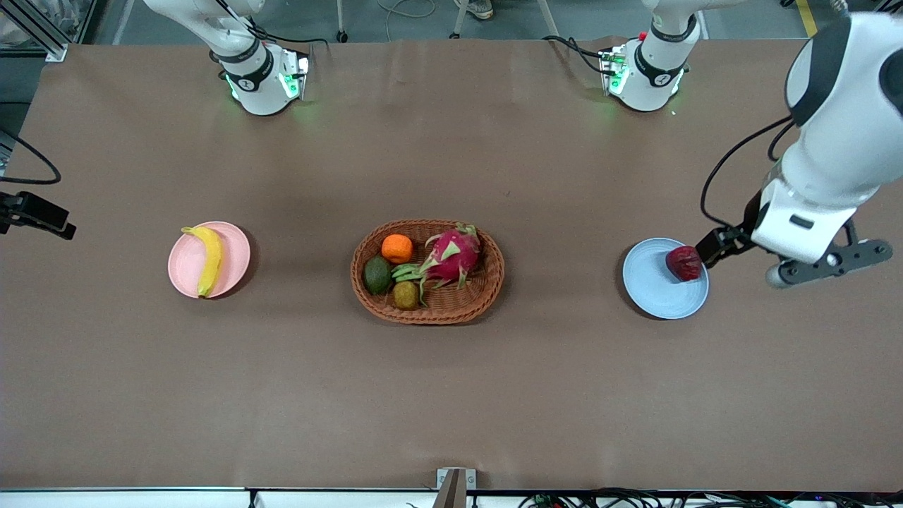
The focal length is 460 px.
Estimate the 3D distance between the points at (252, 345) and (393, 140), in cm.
62.5
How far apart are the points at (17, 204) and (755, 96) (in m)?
1.59
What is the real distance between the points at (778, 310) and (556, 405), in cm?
56.7
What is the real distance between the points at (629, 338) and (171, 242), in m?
1.12
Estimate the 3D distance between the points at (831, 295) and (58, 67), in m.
2.15
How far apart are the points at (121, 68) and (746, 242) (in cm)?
162.6
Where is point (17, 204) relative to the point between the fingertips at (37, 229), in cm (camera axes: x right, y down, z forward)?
6.5, -2.4, -9.8
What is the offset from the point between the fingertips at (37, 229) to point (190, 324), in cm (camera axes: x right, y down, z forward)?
-3.0, 20.0, 43.8
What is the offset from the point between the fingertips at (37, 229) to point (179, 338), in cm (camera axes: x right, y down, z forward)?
-5.2, 22.9, 42.9
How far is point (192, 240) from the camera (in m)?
1.15
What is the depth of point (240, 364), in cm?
105.5
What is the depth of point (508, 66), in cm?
132.9
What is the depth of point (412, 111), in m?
1.28
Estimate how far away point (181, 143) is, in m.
1.26
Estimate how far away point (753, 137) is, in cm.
124.7
